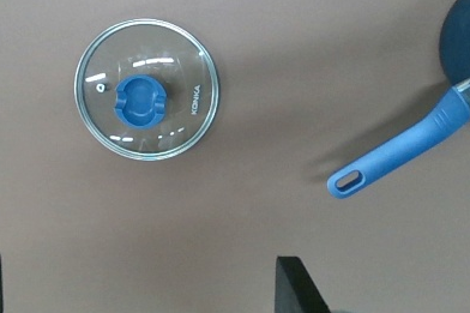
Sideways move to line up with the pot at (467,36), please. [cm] 30.2 centimetres to the right
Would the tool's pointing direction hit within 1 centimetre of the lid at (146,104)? no
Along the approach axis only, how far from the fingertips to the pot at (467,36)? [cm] 30.0 centimetres
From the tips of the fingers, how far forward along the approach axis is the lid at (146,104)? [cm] 34.6 centimetres
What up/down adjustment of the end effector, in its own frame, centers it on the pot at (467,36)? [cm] 8.8 centimetres up
